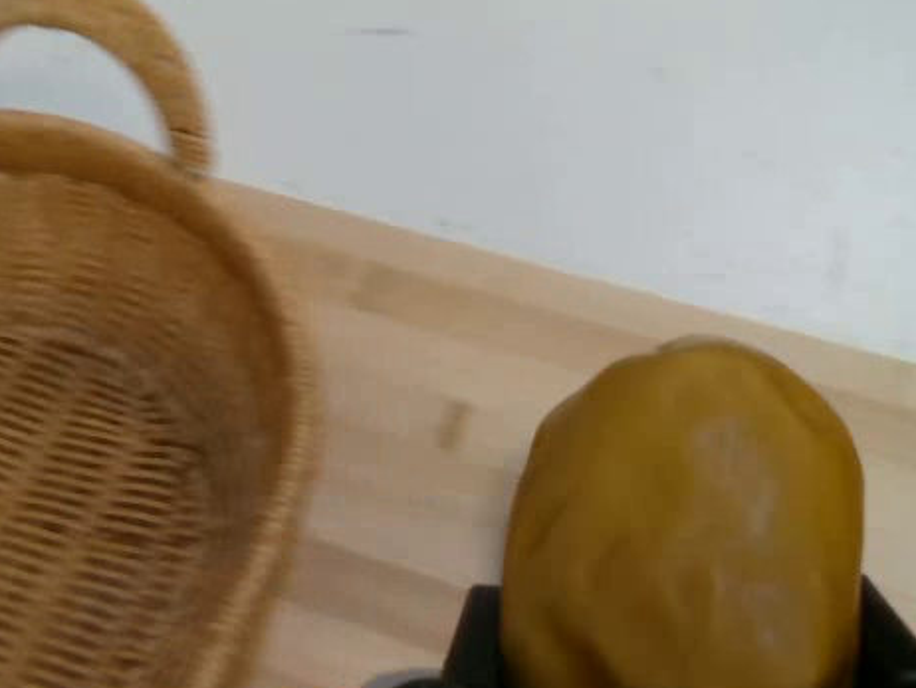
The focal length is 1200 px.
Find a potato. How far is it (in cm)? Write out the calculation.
Pixel: (688, 581)
Edges: (502, 577), (859, 584)
Span in pixels = √((859 - 502)² + (584 - 577)²) = 357 px
Physical span ≈ 4.7 cm
Depth = focal length · physical span / span in pixels = 1200 · 4.7 / 357 = 15.8 cm
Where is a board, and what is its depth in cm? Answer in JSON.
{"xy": [403, 413], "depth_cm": 45.4}
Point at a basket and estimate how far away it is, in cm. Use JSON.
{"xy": [26, 554], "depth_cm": 40.8}
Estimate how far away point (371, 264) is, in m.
0.49
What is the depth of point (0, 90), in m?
0.56
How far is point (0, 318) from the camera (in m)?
0.45
